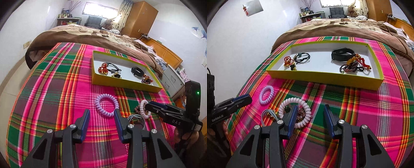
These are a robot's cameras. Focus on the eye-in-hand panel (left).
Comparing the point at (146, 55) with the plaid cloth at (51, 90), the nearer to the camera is the plaid cloth at (51, 90).
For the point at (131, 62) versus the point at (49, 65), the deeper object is the point at (131, 62).
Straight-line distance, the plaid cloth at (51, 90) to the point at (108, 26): 283.7 cm.
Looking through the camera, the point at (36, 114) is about 10.5 cm away.
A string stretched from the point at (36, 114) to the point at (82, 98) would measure 10.5 cm.
